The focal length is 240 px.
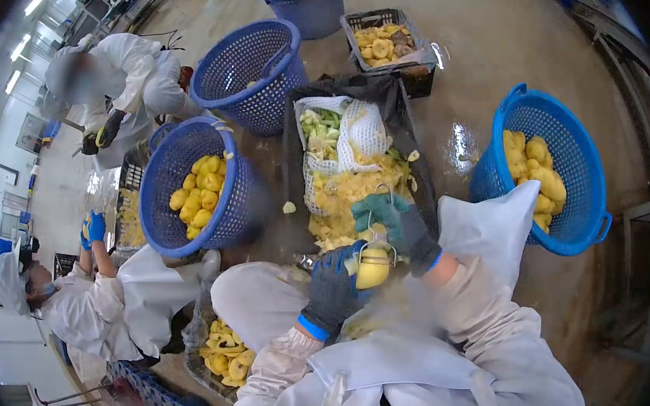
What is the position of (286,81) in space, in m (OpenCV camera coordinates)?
(-0.127, -0.411, 0.727)

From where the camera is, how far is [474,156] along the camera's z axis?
0.743 m

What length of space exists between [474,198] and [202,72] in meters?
1.111

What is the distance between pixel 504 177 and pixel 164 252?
930 mm

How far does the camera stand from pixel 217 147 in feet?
2.840

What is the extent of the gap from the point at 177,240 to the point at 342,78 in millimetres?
755

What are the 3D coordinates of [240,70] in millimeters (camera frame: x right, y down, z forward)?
(-382, -608, 922)

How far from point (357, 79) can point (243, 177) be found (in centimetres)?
43.8

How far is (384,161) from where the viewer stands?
2.159 ft

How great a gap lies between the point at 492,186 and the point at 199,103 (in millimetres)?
966

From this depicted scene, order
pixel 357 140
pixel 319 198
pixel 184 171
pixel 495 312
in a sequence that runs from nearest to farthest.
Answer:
pixel 495 312, pixel 357 140, pixel 319 198, pixel 184 171

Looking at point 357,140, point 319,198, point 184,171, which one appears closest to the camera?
point 357,140

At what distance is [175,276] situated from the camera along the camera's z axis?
0.648 m

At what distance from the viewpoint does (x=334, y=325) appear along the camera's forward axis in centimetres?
35.2

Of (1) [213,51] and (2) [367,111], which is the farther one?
(1) [213,51]

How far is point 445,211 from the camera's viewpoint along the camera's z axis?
48.4 centimetres

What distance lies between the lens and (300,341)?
0.327 m

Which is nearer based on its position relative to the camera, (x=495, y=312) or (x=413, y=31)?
(x=495, y=312)

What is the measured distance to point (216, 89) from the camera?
859 millimetres

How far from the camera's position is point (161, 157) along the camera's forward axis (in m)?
0.724

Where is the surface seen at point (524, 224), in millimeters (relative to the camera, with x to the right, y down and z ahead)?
(340, 31, 302)

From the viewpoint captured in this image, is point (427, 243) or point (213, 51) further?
point (213, 51)

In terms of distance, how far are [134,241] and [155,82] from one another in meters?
0.634
